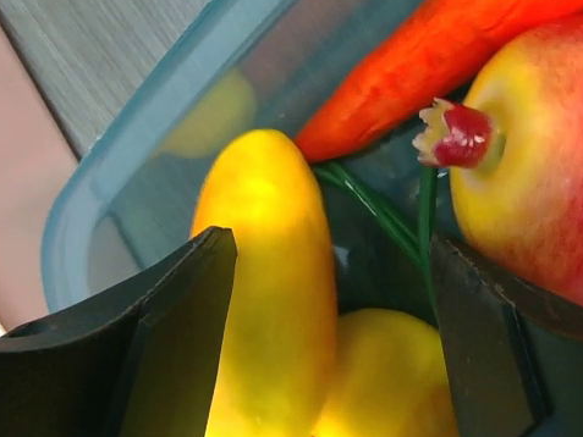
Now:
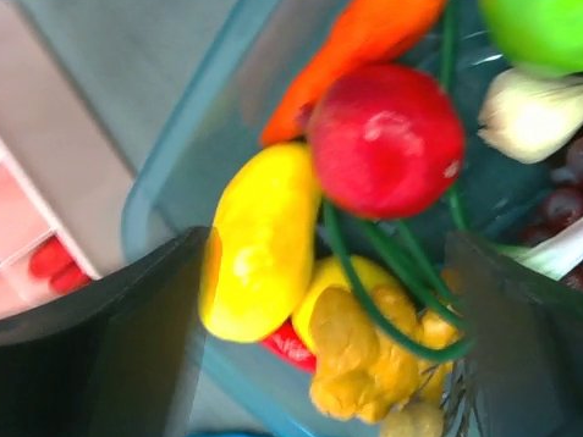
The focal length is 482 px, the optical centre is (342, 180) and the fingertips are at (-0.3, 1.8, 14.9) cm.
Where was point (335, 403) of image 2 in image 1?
out of view
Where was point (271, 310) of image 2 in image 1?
[291, 428]
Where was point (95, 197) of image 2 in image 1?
[9, 182]
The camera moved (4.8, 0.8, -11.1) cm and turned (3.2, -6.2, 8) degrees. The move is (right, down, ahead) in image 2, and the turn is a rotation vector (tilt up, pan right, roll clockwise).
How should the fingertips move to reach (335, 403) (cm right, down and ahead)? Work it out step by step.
In image 1: out of view, so can't triangulate
Estimated depth ≈ 23.2 cm
Right of the camera = (x - centre x) * depth / focal length = (335 - 342) * 23.2 / 482 = -0.3 cm
Down from the camera = (y - centre y) * depth / focal length = (403 - 180) * 23.2 / 482 = 10.7 cm
From the fingertips = (right, down, depth) - fingertips = (-0.3, 10.7, 23.2) - (-0.3, 1.8, 14.9) = (0.0, 8.9, 8.3) cm
Would the fingertips close on that exact spot? no
